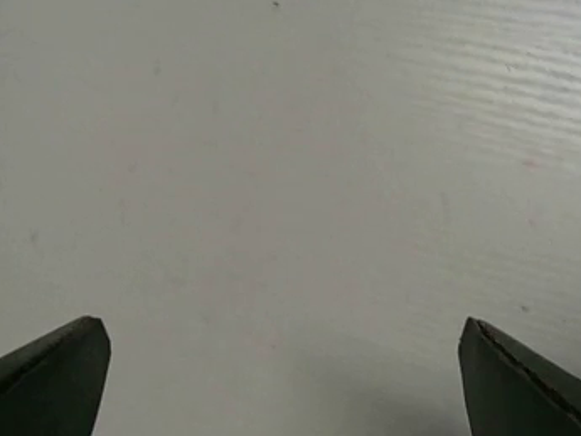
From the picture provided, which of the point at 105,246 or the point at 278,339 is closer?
the point at 278,339

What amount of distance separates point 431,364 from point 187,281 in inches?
4.85

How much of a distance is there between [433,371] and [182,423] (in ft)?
0.430

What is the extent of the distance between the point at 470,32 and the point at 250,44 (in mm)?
98

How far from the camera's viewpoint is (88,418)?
0.139 m

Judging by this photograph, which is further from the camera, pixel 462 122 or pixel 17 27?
pixel 17 27

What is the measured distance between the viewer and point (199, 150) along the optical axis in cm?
31.0

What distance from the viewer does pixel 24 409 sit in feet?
0.352

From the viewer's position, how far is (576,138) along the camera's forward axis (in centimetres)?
22.6

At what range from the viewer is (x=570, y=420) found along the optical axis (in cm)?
8.8

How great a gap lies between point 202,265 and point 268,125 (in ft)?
0.236

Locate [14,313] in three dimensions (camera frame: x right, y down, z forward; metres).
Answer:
(-0.158, 0.055, 0.378)

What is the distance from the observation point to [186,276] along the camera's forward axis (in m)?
0.314

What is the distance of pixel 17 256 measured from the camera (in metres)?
0.376

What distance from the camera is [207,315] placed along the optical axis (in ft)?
1.008

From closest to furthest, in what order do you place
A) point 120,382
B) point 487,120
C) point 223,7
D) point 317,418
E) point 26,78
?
point 487,120 → point 317,418 → point 223,7 → point 120,382 → point 26,78

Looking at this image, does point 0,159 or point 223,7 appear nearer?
point 223,7

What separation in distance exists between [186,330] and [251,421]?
54 millimetres

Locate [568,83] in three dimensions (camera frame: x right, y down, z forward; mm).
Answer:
(96, -47, 228)

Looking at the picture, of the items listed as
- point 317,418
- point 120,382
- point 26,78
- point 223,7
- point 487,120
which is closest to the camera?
point 487,120

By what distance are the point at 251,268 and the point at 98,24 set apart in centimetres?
15.3

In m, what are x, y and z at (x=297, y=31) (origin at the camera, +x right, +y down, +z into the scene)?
(0.003, -0.078, 0.284)

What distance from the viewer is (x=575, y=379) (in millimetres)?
105
